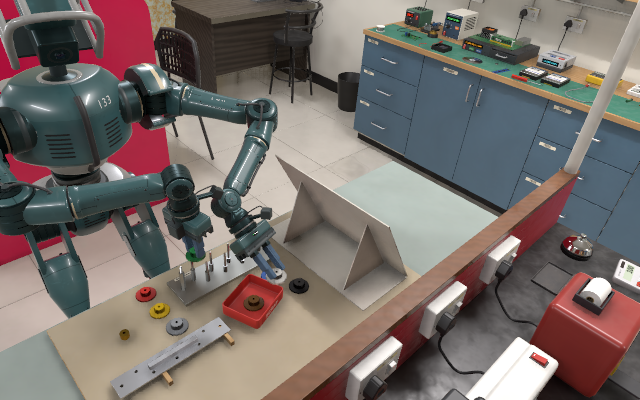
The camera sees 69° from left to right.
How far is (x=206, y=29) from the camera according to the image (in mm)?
3592

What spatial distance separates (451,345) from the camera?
40.93 inches

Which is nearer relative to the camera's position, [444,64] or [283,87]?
[444,64]

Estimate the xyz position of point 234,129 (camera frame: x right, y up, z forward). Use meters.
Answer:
(-0.669, 0.552, 3.617)

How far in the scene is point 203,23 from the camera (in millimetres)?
3593

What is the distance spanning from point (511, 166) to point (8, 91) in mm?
2463

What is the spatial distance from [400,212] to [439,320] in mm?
713

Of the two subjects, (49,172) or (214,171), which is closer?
(49,172)

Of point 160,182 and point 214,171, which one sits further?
point 214,171

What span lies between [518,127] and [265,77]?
268.3 cm

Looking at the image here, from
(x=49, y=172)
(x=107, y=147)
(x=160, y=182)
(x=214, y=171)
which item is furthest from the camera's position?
(x=214, y=171)

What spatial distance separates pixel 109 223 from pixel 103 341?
5.469 ft

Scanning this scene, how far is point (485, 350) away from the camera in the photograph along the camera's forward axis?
40.76 inches

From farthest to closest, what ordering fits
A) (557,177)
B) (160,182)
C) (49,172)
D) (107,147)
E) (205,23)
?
(205,23), (49,172), (557,177), (107,147), (160,182)

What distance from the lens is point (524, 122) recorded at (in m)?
2.55

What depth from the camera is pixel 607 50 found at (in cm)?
264.4

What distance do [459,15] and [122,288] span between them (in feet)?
8.37

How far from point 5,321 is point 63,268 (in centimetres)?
94.4

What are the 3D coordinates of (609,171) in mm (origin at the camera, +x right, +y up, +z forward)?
(1457, 143, 2326)

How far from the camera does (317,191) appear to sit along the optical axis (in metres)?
1.30

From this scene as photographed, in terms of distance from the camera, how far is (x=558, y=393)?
0.96 m

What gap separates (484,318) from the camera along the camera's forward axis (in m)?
1.11

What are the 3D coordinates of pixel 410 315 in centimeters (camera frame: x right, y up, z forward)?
(17.2, -21.9, 87.7)
